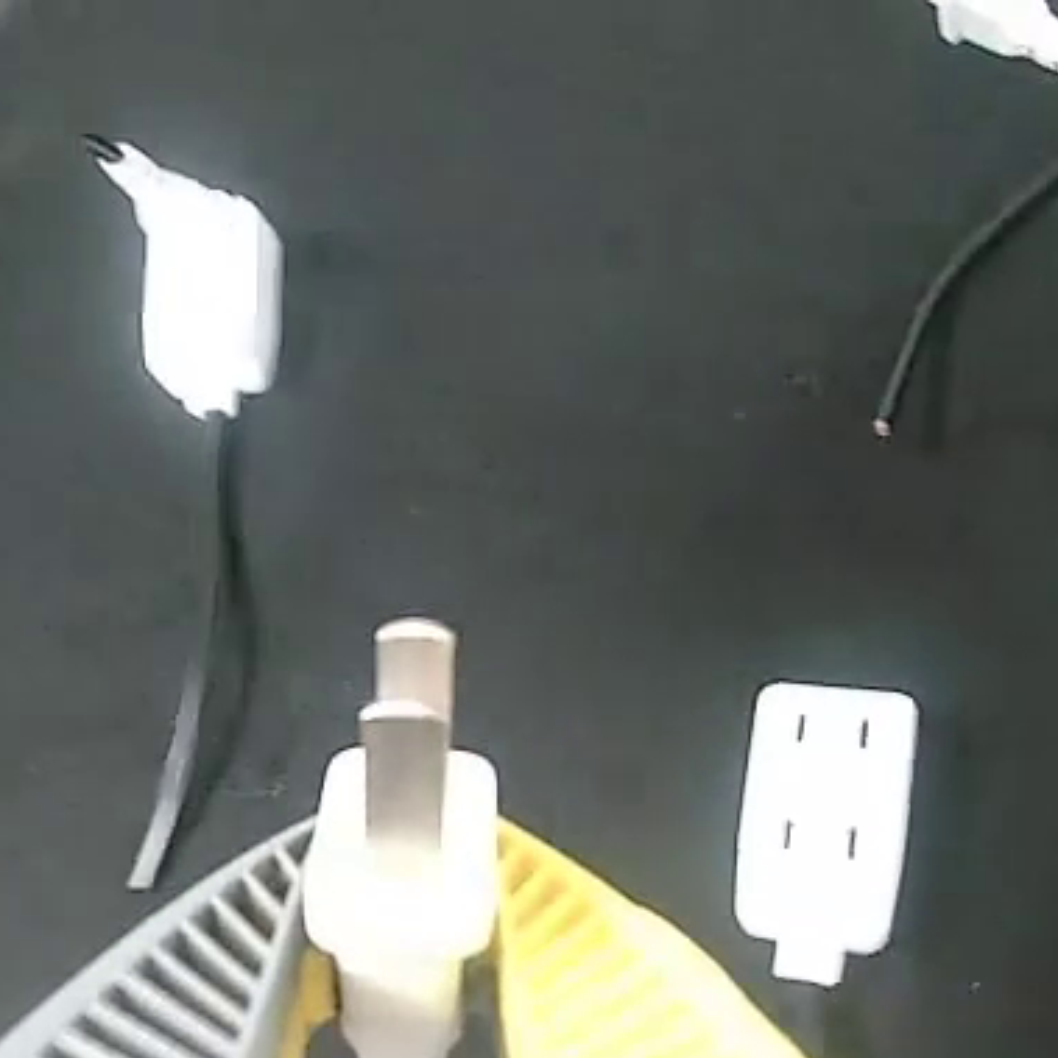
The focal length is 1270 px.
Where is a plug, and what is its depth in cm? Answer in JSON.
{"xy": [400, 866], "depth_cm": 11.3}
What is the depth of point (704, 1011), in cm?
10.0
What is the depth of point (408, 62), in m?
0.36
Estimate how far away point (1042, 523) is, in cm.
27.3
